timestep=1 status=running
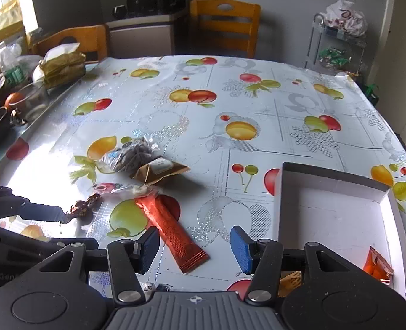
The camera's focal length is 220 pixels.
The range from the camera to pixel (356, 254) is 21.4cm.
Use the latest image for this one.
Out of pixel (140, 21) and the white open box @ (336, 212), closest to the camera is the white open box @ (336, 212).
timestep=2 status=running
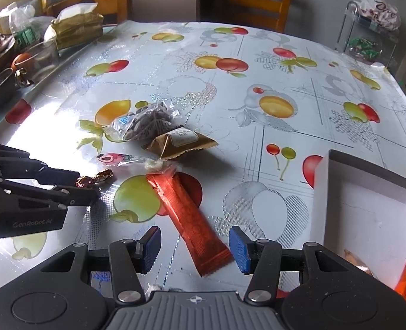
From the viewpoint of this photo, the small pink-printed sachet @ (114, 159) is 24.0cm away.
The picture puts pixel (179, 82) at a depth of 34.8cm.
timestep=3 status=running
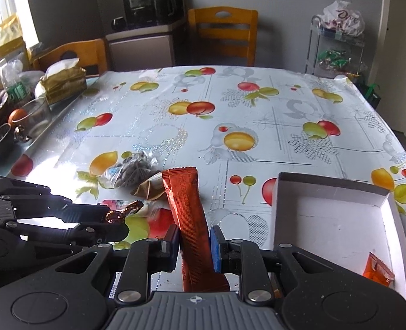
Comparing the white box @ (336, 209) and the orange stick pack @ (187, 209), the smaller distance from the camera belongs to the orange stick pack.
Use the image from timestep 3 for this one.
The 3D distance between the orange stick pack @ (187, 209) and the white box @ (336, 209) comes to 23.3cm.
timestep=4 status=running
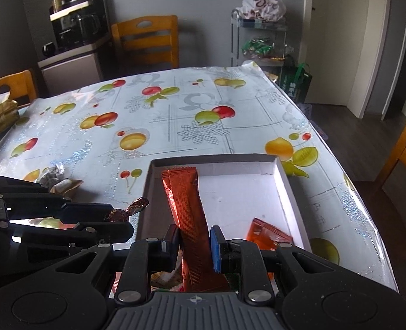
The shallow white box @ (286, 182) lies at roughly 28.8cm from the camera.
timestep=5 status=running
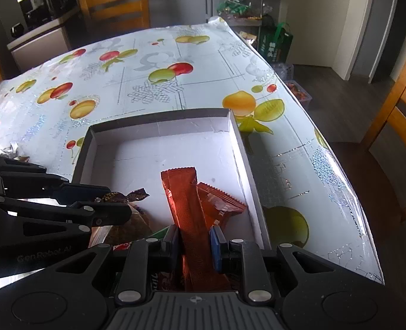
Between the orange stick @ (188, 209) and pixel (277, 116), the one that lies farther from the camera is pixel (277, 116).
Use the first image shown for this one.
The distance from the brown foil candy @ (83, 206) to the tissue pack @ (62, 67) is 49.8cm.
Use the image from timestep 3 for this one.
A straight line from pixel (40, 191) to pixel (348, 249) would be 35.4cm long.
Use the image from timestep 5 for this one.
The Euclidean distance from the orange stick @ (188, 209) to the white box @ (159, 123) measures 16.5cm.
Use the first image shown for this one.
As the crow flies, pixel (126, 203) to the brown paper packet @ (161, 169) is 6.7cm.
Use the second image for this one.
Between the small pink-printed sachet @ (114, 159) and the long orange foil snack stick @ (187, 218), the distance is 11.4cm.
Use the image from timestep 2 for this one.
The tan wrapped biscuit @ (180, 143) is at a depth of 22.3cm.
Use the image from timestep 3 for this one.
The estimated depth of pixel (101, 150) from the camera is 39.5cm.
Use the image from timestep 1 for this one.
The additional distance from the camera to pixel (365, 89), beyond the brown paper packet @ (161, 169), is 88.8cm.
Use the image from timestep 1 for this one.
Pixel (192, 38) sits 127.8cm from the camera.
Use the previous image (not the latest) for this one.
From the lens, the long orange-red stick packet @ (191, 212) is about 15.2cm away.
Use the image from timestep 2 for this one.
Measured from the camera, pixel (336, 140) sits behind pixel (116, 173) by 3.7cm.
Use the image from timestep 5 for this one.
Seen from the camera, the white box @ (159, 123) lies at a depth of 28.5cm.
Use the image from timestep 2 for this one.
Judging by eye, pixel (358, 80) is 40.2cm from the camera.
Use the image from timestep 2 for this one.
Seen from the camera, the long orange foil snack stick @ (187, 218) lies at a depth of 19.6cm.
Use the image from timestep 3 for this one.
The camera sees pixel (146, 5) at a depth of 107.7cm.
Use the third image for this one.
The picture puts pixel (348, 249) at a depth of 22.4cm.
